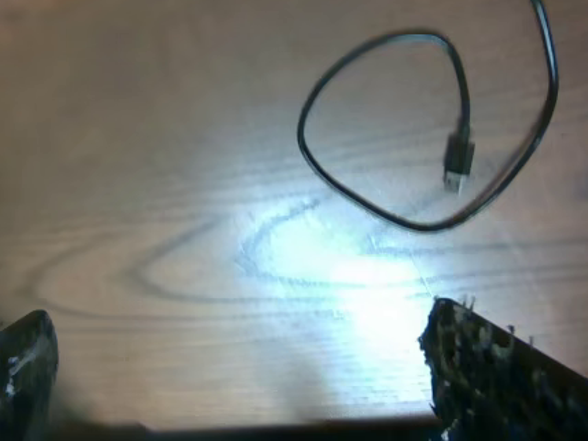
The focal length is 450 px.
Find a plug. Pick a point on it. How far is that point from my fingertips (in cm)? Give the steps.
Where the fingertips would meet: pixel (228, 355), depth ≈ 9.5 cm
Plug: pixel (460, 146), depth ≈ 28.5 cm
Ahead = object depth - fingertip depth = 28.5 - 9.5 = 19.0 cm
Right of the fingertips ≈ 14.9 cm
Down from the fingertips ≈ -6.4 cm
Straight-line distance = sqrt(ahead^2 + right^2 + down^2) = sqrt(19.0^2 + 14.9^2 + (-6.4)^2) = 25.0 cm
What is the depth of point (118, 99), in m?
0.330
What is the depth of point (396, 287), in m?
0.325
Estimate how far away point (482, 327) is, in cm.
8.0
